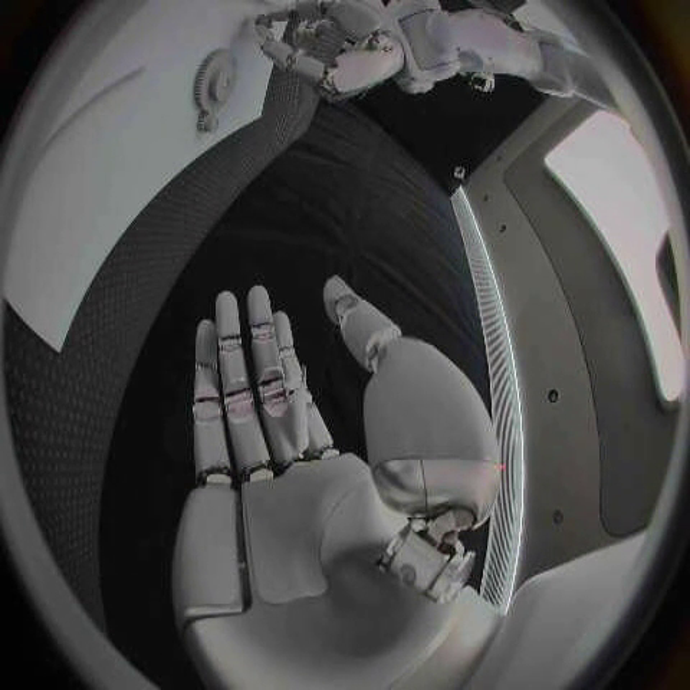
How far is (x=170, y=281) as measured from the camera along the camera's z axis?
0.676ft

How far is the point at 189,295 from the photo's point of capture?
236 millimetres

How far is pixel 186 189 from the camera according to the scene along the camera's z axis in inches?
6.37

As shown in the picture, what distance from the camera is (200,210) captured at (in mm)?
213

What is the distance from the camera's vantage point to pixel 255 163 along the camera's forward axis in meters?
0.31
